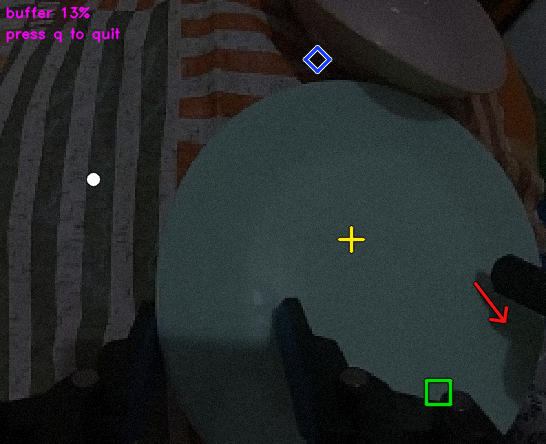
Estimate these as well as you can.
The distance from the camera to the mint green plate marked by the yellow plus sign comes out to 0.15 m.
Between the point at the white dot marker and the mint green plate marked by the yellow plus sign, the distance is 0.11 m.
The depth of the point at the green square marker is 0.13 m.
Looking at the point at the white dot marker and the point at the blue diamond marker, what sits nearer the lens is the point at the white dot marker.
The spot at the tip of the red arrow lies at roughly 0.15 m from the camera.
